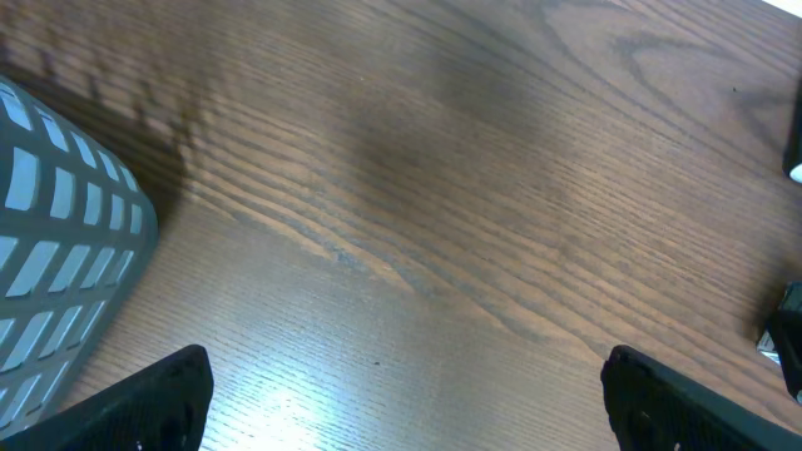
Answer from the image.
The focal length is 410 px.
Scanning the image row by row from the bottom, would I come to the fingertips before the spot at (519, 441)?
no
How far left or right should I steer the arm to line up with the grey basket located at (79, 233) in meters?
left: 0.148
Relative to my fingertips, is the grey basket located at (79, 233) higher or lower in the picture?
higher
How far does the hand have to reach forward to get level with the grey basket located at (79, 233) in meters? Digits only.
0.093
